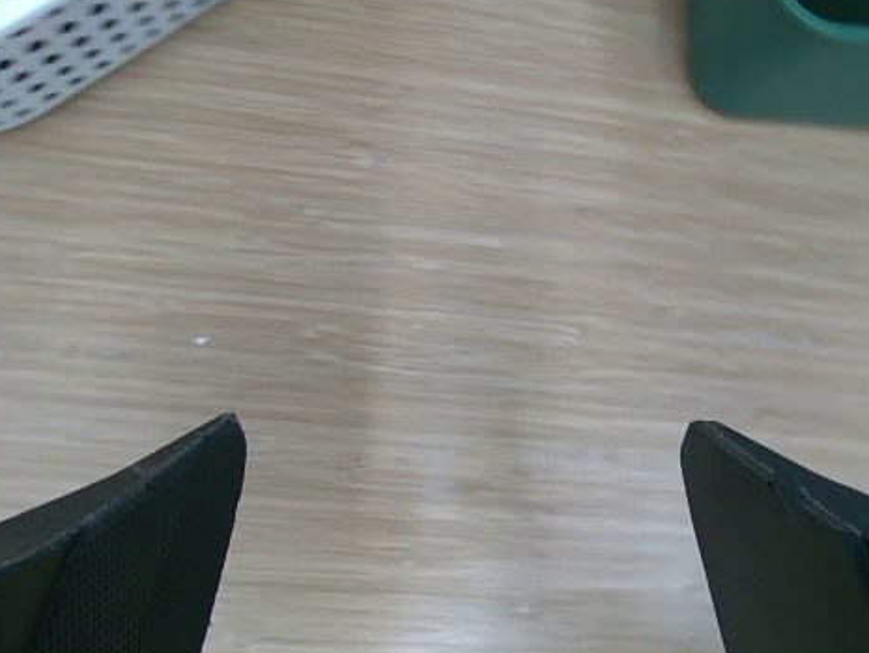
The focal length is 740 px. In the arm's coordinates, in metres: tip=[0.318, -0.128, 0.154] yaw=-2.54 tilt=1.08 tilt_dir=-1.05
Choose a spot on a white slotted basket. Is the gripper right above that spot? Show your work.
White slotted basket: at (70, 21)
Going straight down, the gripper lands at: (417, 468)
Gap right in the picture: about -0.117 m
Gap up in the picture: about 0.137 m
Picture right, in the arm's axes = (cos(yaw), sin(yaw)) = (cos(-2.54), sin(-2.54)) = (-0.824, -0.566)
Picture up, in the arm's axes = (-sin(yaw), cos(yaw)) = (0.566, -0.824)
Move = gap right * picture right + gap up * picture up = -0.117 * (-0.824, -0.566) + 0.137 * (0.566, -0.824) = (0.174, -0.047) m
New position = tip + move = (0.318, -0.128) + (0.174, -0.047) = (0.492, -0.175) m
Length of the move = sqrt(0.174^2 + (-0.047)^2) = 0.180 m
Lined up (within 0.02 m)? 0.180 >= 0.02, so no
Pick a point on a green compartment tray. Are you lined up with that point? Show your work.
Green compartment tray: at (813, 30)
Going straight down, the gripper lands at: (417, 468)
Gap right in the picture: about 0.126 m
Gap up in the picture: about 0.143 m
Picture right, in the arm's axes = (cos(yaw), sin(yaw)) = (cos(-2.54), sin(-2.54)) = (-0.824, -0.566)
Picture up, in the arm's axes = (-sin(yaw), cos(yaw)) = (0.566, -0.824)
Move = gap right * picture right + gap up * picture up = 0.126 * (-0.824, -0.566) + 0.143 * (0.566, -0.824) = (-0.023, -0.189) m
New position = tip + move = (0.318, -0.128) + (-0.023, -0.189) = (0.295, -0.317) m
Length of the move = sqrt((-0.023)^2 + (-0.189)^2) = 0.190 m
Lined up (within 0.02 m)? 0.190 >= 0.02, so no
